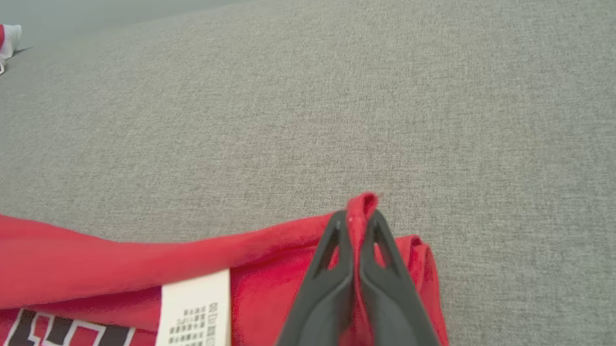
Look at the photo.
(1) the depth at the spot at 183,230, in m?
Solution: 0.204 m
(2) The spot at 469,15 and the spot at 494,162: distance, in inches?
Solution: 5.0 in
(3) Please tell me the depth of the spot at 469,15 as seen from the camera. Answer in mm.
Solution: 245 mm
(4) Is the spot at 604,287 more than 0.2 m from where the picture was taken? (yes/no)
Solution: no
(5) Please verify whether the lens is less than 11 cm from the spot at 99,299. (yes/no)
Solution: no
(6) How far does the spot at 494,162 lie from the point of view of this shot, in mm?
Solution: 171 mm
